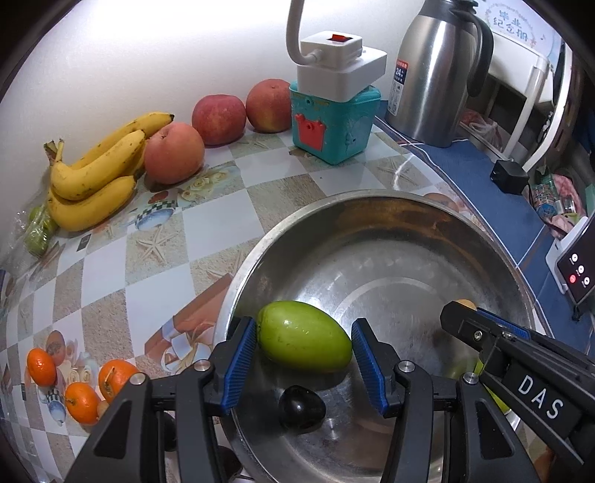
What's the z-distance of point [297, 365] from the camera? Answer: roughly 11 cm
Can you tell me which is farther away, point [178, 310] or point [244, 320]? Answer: point [178, 310]
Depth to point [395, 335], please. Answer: roughly 14 cm
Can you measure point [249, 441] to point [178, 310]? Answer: roughly 11 cm
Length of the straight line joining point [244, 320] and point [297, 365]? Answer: roughly 3 cm
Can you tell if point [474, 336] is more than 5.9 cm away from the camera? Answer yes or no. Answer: yes
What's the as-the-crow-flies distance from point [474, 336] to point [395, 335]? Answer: roughly 6 cm
